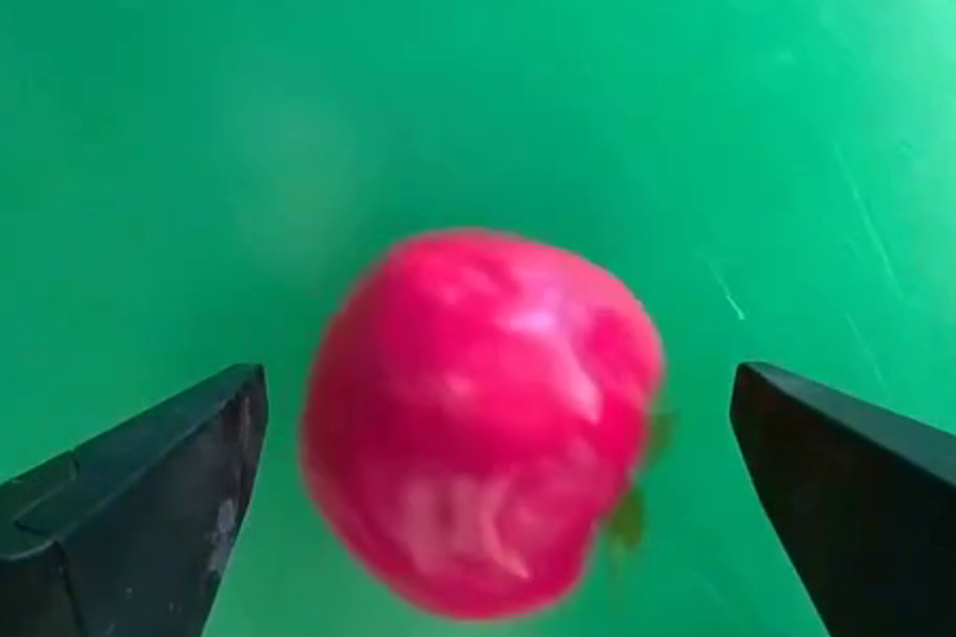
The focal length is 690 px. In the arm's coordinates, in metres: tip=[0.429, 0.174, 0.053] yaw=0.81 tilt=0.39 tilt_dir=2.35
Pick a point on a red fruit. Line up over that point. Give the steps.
Red fruit: at (504, 487)
Spot straight below the gripper: (512, 397)
Offset right in the image ≈ -0.002 m
Offset up in the image ≈ -0.016 m
Image right, in the arm's axes = (cos(yaw), sin(yaw)) = (cos(0.81), sin(0.81)) = (0.689, 0.724)
Image up, in the arm's axes = (-sin(yaw), cos(yaw)) = (-0.724, 0.689)
Move = offset right × image right + offset up × image up = -0.002 × (0.689, 0.724) + (-0.016) × (-0.724, 0.689) = (0.010, -0.012) m
New position = tip + move = (0.429, 0.174) + (0.010, -0.012) = (0.439, 0.162) m
Distance to move = √(0.010² + (-0.012)²) = 0.016 m
Lined up already (within 0.02 m)? 0.016 < 0.02, so yes
